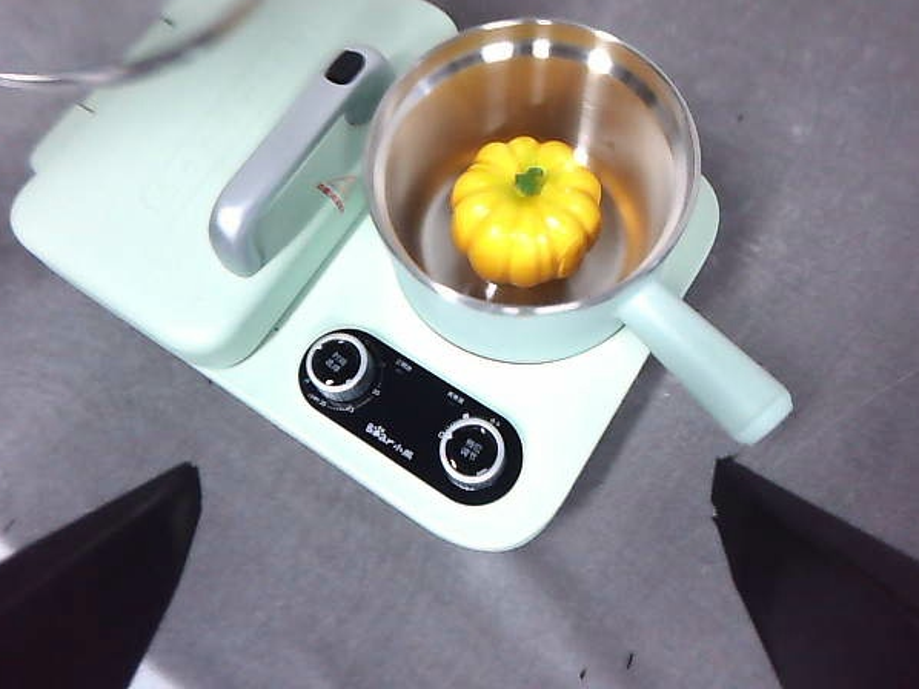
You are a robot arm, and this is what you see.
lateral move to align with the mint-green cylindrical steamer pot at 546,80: Right by 0.05 meters.
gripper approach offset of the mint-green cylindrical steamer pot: 0.27 meters.
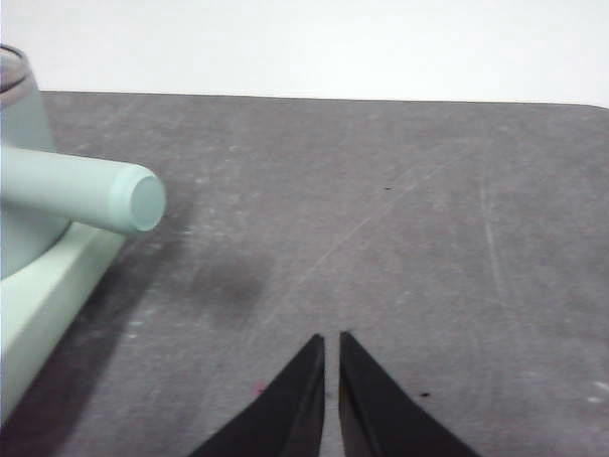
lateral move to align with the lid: Left by 0.17 meters.
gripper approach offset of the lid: 0.15 meters.
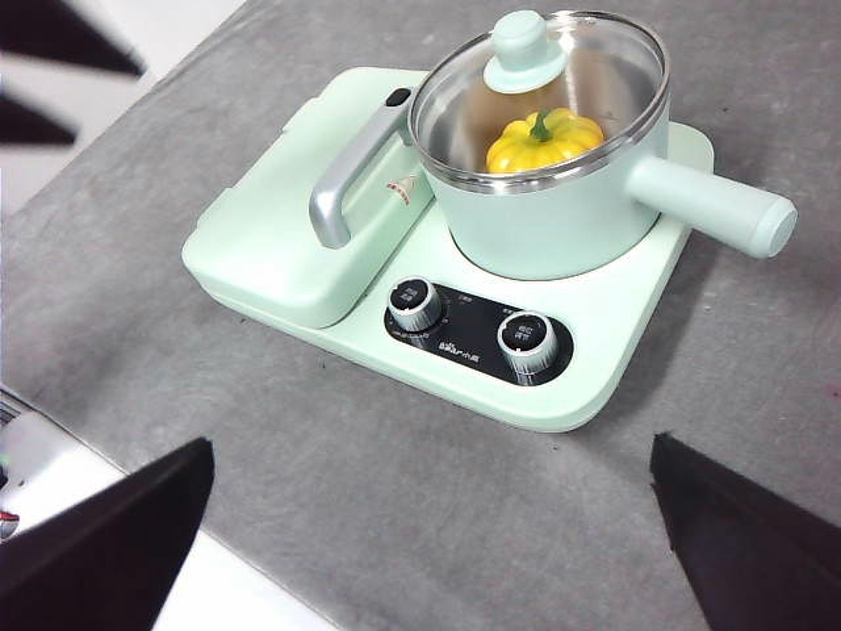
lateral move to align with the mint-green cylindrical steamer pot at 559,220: Right by 0.07 meters.
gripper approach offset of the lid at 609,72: 0.30 meters.
